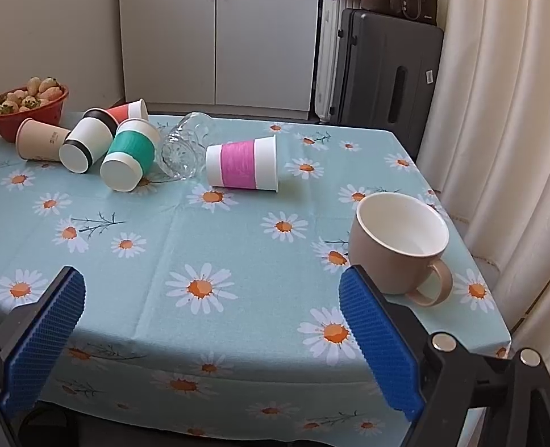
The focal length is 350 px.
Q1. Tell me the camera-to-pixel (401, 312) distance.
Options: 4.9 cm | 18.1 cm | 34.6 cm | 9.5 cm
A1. 9.5 cm

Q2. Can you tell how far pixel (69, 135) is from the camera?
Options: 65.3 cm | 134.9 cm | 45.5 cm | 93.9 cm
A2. 45.5 cm

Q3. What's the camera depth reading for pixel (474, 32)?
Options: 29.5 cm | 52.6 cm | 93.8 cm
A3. 93.8 cm

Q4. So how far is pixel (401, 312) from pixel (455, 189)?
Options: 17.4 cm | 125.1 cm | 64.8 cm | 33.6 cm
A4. 125.1 cm

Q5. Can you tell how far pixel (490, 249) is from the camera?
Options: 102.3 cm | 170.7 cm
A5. 102.3 cm

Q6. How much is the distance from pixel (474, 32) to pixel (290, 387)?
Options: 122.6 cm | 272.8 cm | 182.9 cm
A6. 122.6 cm

